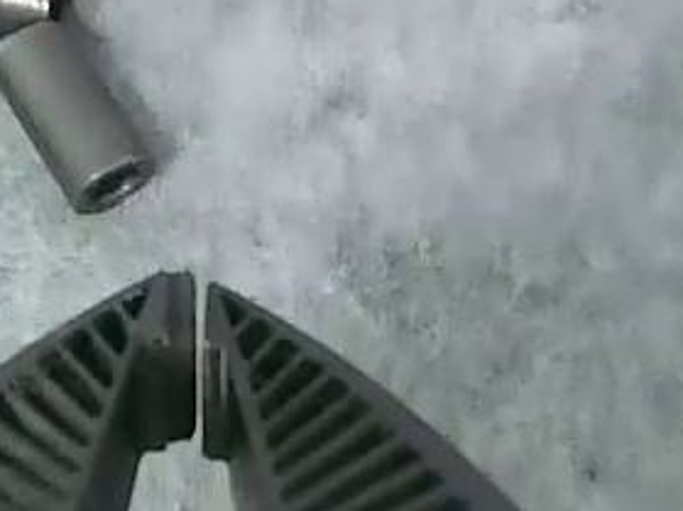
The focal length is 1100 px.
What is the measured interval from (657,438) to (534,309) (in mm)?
30

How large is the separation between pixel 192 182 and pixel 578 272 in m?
0.075

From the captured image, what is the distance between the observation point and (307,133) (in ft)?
0.711

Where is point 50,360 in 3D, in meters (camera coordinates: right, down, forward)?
(-0.030, 0.011, 0.115)

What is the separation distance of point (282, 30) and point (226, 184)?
3.5cm

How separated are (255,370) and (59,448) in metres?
0.024

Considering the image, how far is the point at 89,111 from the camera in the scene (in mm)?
201

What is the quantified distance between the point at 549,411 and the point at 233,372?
10.0 cm

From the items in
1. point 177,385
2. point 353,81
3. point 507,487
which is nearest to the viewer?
point 177,385

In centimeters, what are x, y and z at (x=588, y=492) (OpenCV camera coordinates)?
(4.2, 4.0, 19.9)

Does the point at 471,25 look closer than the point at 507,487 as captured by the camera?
No

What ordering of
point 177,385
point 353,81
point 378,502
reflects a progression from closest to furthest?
1. point 378,502
2. point 177,385
3. point 353,81

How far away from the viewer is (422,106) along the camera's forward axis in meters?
0.219

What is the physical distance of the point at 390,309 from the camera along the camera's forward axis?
0.680ft

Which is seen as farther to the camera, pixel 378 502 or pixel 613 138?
pixel 613 138

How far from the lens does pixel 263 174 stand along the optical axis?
0.214m

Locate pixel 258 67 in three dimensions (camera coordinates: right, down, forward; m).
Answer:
(-0.017, -0.038, 0.221)

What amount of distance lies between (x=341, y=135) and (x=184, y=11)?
0.043 metres

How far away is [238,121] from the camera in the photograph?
21.7cm

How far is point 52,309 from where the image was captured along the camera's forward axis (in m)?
0.205

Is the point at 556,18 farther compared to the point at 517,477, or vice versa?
the point at 556,18

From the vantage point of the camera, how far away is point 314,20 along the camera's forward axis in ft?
0.735

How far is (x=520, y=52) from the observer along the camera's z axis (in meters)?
0.223
